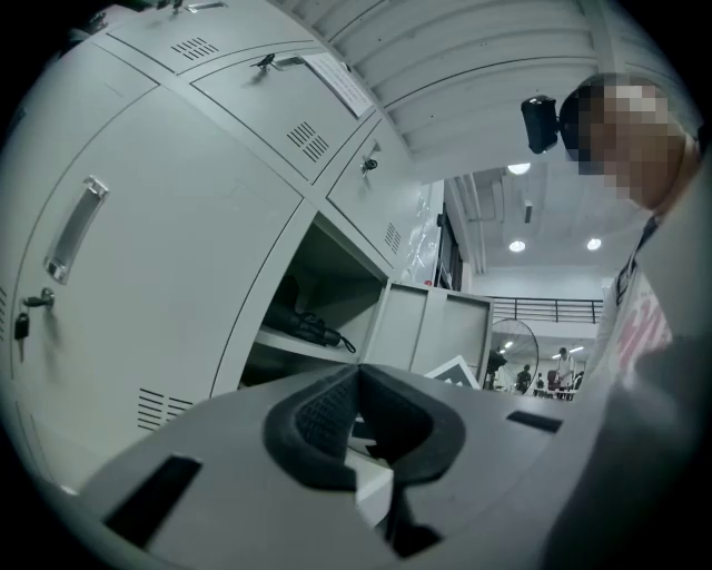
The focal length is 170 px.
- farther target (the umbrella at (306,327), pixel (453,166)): Pixel (453,166).
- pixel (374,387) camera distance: 9.0 cm.
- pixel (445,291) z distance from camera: 36.0 cm.
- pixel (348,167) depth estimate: 30.2 cm.
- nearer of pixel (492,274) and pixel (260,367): Pixel (260,367).
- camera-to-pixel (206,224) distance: 14.4 cm.
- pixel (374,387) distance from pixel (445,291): 33.6 cm.
